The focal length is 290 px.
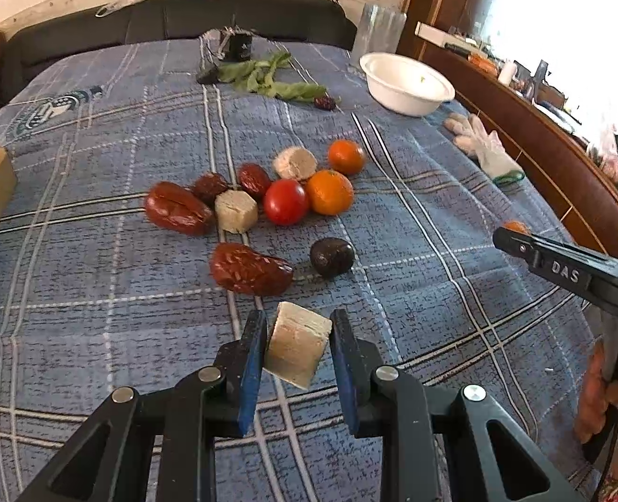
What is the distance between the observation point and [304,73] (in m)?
0.41

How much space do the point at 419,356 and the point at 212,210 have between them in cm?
15.9

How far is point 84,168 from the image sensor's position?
0.19m

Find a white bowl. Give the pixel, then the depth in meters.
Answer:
(407, 83), 0.404 meters

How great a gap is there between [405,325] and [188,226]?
0.14 metres

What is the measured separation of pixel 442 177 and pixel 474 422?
0.25 meters

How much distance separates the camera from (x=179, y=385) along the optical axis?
0.237 feet

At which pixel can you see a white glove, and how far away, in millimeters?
(484, 144), 325 millimeters

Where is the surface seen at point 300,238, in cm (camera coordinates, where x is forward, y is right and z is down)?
(19.2, -0.6, -0.8)

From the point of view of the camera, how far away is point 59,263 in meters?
0.14

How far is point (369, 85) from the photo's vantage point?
1.220ft

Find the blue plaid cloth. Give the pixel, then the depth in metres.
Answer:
(110,302), 0.134 metres

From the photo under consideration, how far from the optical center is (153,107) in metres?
0.26

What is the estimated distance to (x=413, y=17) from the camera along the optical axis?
3.079 ft

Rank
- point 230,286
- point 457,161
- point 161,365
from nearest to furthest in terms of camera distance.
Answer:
point 161,365, point 230,286, point 457,161

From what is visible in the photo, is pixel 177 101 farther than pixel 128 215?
Yes

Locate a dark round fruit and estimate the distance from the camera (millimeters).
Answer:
[333, 256], 169 millimeters

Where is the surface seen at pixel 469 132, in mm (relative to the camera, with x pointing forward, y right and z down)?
(342, 228, -165)

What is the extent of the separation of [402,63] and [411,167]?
0.27 m

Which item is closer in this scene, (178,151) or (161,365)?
(161,365)

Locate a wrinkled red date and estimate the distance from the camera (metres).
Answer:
[250,275], 0.146 metres

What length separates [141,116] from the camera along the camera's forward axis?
24.6 centimetres

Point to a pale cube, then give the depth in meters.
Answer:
(298, 346), 0.102 meters
